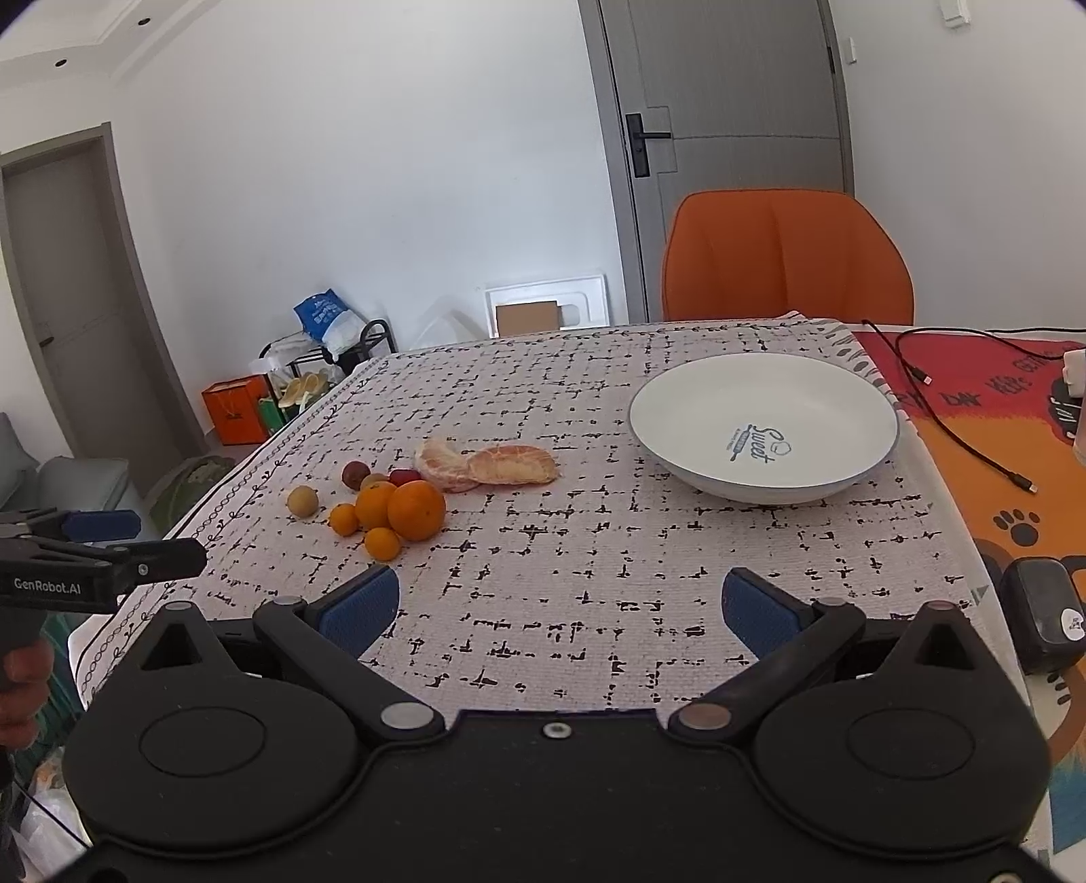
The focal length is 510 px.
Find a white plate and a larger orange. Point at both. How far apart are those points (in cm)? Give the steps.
White plate: at (748, 427), depth ≈ 39.7 cm
Larger orange: at (416, 507), depth ≈ 34.1 cm
Gap in the image plane ≈ 26.1 cm
Depth gap = 39.7 − 34.1 = 5.6 cm
Straight-line distance = √(gap in the image plane² + depth gap²) = √(26.1² + 5.6²) = 26.7 cm
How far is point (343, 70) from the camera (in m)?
1.495
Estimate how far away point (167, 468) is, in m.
2.264
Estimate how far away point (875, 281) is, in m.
0.745
